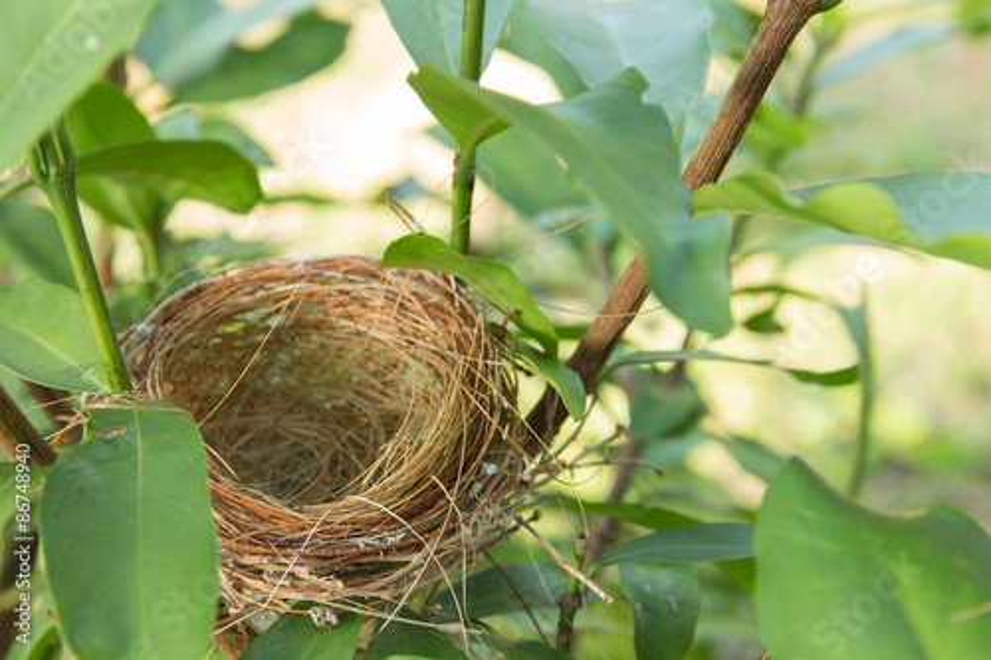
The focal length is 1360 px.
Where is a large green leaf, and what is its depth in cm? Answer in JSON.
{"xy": [629, 183], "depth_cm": 22.2}
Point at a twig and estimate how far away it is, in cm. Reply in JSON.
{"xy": [571, 599], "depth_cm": 31.0}
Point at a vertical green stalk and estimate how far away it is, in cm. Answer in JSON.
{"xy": [76, 242], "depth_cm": 27.1}
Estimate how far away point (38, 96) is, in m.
0.233
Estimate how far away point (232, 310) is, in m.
0.359
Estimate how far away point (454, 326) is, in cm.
32.8
